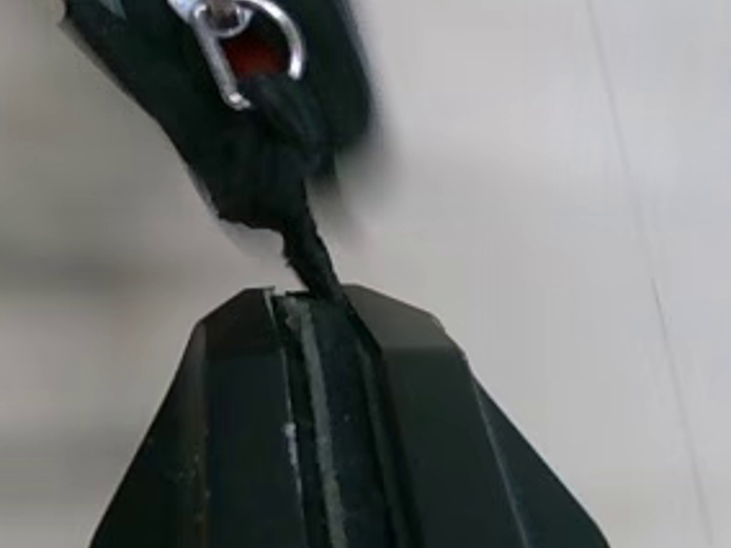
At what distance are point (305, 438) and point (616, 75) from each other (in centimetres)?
25.3

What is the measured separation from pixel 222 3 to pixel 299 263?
0.099ft

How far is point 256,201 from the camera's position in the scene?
0.110m

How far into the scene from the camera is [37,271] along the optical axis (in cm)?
17.6

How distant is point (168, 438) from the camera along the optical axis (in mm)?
73

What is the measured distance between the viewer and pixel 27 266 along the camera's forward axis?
0.175m

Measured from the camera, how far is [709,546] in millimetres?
300

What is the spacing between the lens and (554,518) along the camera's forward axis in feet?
0.230

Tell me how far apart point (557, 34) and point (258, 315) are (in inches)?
8.84

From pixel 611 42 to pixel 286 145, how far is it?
215 millimetres

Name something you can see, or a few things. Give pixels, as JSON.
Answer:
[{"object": "small metal zipper ring", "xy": [240, 42]}]

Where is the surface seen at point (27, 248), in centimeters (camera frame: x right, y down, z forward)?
(-6.0, -0.4, 17.5)

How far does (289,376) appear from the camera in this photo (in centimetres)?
7.5

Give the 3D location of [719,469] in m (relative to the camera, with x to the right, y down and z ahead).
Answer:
(0.098, 0.055, 0.308)

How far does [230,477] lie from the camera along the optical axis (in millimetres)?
67
